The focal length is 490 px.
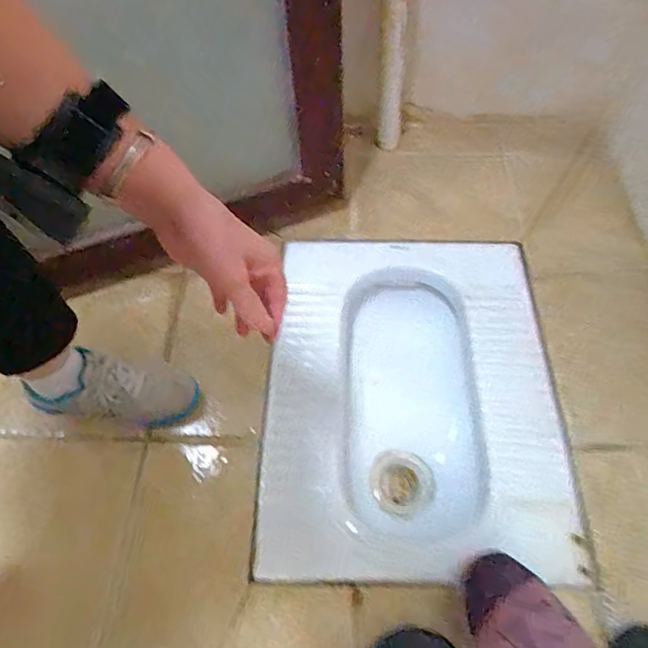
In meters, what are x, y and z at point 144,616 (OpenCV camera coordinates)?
(-0.220, 0.358, 0.597)

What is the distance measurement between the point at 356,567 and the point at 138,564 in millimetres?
282

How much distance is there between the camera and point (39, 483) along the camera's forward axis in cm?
67.4

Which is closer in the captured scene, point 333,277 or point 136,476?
point 136,476

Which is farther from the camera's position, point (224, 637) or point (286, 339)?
point (286, 339)

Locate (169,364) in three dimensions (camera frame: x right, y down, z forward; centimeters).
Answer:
(-23.6, 6.1, 74.2)

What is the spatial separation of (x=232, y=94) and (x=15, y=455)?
611 mm

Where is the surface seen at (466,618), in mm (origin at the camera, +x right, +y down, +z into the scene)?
(159, 327, 542)

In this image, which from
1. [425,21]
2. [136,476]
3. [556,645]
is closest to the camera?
[556,645]

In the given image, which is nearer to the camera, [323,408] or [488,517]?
[488,517]

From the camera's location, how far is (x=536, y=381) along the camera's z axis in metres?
0.717

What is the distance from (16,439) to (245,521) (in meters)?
0.352

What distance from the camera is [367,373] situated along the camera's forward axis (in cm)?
82.7

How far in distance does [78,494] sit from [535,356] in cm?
68.7

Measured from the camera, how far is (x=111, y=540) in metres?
0.647

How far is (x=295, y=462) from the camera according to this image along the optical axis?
68.8cm

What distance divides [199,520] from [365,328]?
39.8cm

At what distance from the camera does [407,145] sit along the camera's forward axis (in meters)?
1.015

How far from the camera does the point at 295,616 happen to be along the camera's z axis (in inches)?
22.84

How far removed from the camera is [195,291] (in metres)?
0.813

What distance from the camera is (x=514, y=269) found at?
32.06 inches

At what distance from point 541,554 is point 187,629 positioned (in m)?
0.443

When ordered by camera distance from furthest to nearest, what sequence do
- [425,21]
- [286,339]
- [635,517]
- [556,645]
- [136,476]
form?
[425,21] → [286,339] → [136,476] → [635,517] → [556,645]
